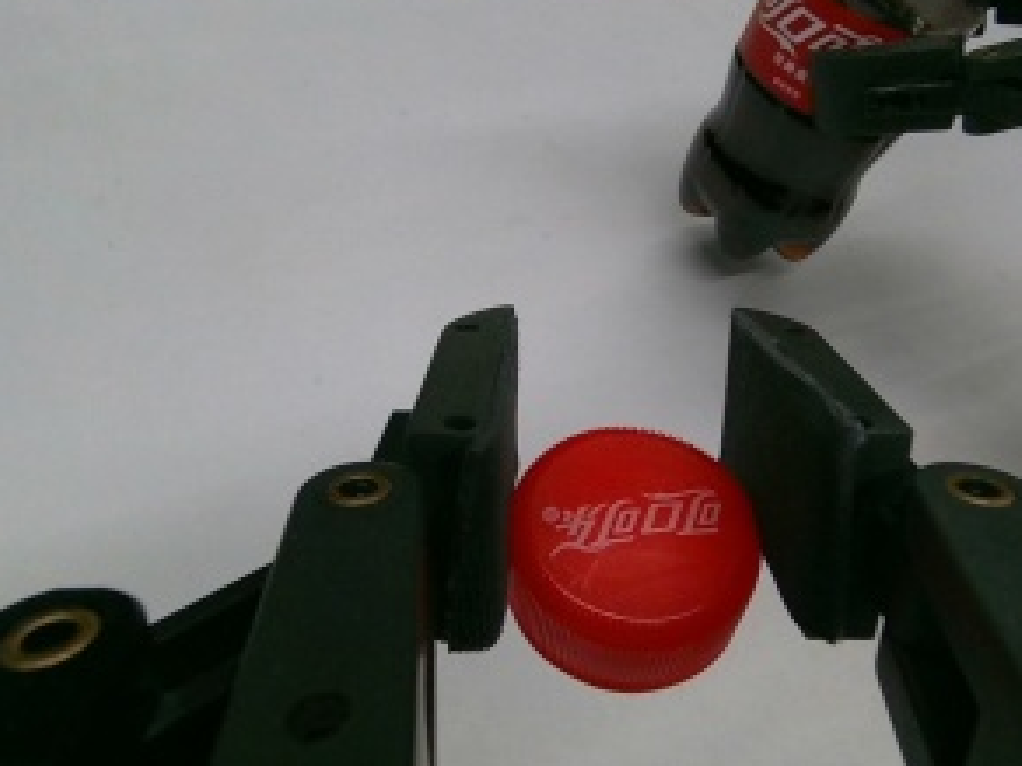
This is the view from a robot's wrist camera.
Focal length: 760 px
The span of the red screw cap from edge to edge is three centimetres.
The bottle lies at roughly twenty-four centimetres from the camera.
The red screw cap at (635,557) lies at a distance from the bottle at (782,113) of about nineteen centimetres.
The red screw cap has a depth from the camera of nine centimetres.
